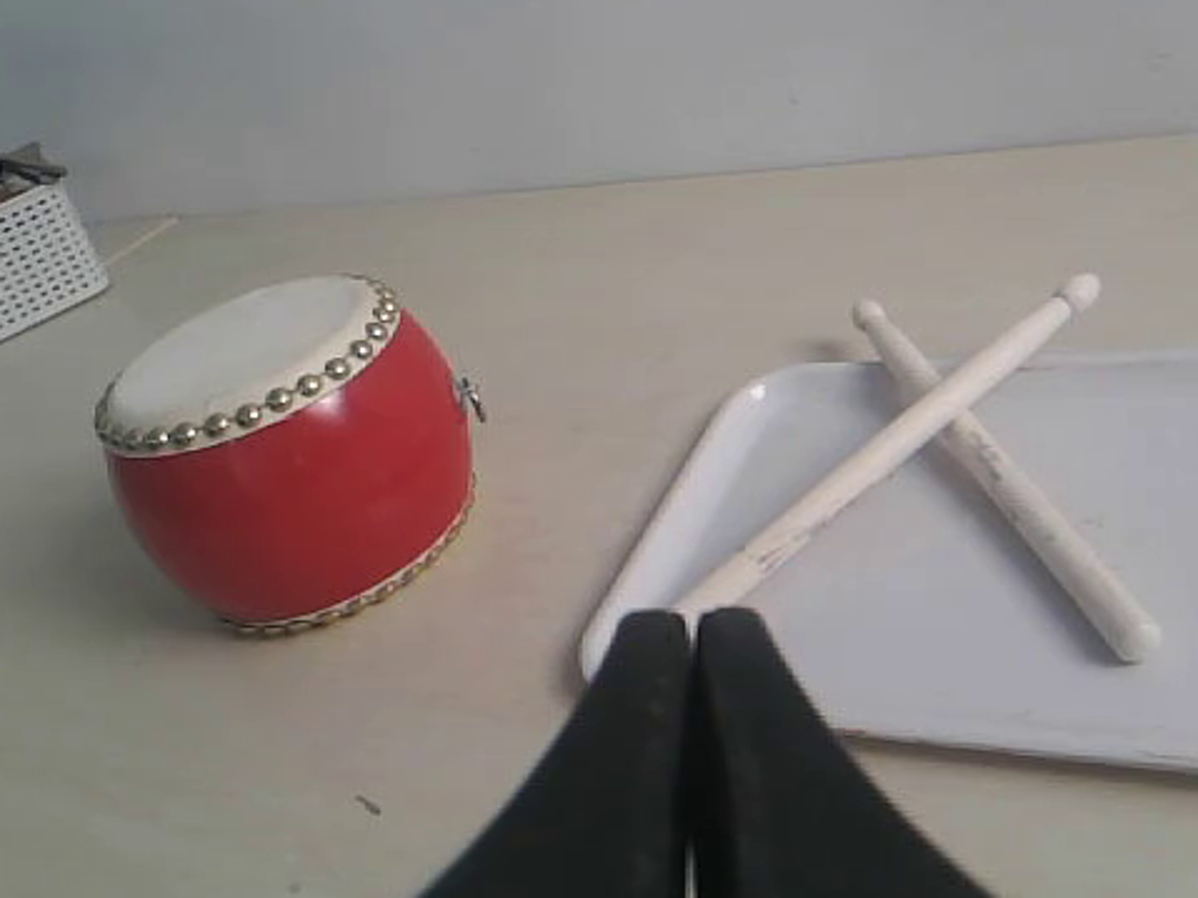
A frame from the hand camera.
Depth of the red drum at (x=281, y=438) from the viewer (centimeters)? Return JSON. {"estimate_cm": 43.9}
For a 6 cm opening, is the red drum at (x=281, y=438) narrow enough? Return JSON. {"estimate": false}
